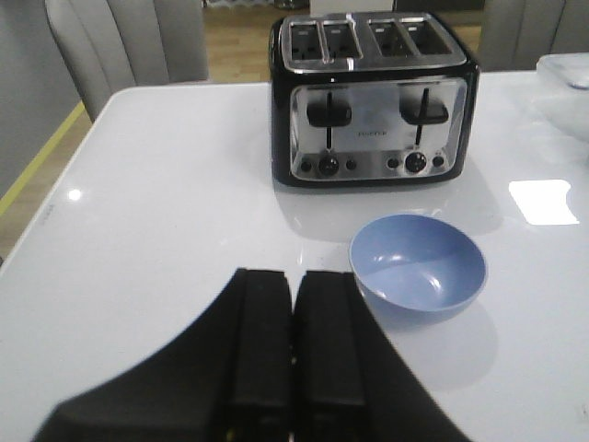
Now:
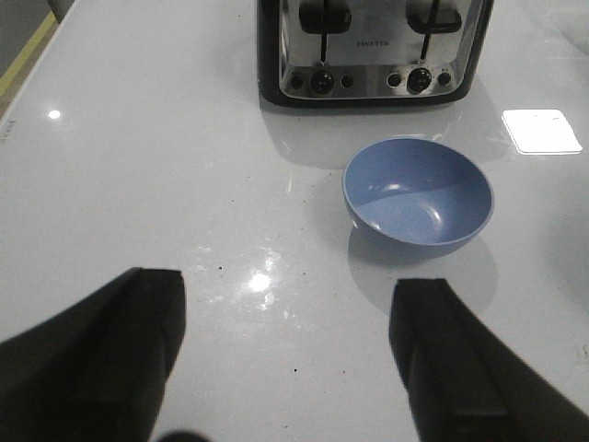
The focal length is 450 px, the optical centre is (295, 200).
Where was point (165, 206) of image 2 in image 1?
[187, 279]
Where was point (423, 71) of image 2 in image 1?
[419, 155]
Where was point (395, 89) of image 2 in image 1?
[394, 171]
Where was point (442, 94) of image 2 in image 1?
[437, 174]
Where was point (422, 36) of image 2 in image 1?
[415, 127]
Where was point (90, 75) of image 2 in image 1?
[122, 164]
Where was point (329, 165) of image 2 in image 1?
[337, 239]
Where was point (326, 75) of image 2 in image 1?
[332, 160]
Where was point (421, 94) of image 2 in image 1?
[418, 174]
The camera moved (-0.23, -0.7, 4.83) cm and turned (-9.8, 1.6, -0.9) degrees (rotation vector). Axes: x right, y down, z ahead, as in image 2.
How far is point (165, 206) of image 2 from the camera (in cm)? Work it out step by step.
Same point in image 1: (187, 279)
Lens distortion: small
Without the rotation = (187, 279) rotated by (9.8, -1.6, 0.9) degrees = (175, 200)
Disparity in x = 175 - 165 = 10 px
Pixels from centre = 175 - 295 = -120 px
Depth = (focal length × move right - pixels from centre × move ahead) / disparity = (450 × (-0.23) - (-120) × 4.83) / 10 = (-103.5 - (-579.6)) / 10 = 476.1 / 10 = 47.6 cm
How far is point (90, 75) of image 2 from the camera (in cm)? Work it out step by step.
Same point in image 1: (122, 164)
Lens distortion: small
Without the rotation = (122, 164) rotated by (9.8, -1.6, 0.9) degrees = (103, 81)
Disparity in x = 103 - 90 = 13 px
Pixels from centre = 103 - 295 = -192 px
Depth = (focal length × move right - pixels from centre × move ahead) / disparity = (450 × (-0.23) - (-192) × 4.83) / 13 = (-103.5 - (-927.36)) / 13 = 823.86 / 13 = 63.4 cm
